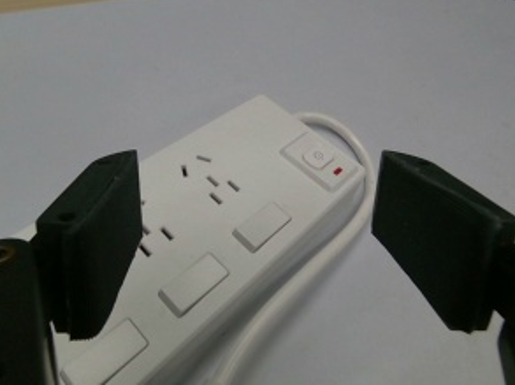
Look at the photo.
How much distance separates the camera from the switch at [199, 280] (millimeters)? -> Roughly 166 millimeters from the viewpoint.
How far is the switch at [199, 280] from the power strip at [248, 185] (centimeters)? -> It's about 5.9 centimeters.
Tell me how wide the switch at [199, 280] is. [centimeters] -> Approximately 1.3 centimeters.
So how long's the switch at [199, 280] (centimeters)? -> Probably 2.8 centimeters.
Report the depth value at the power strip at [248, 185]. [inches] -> The depth is 7.9 inches.
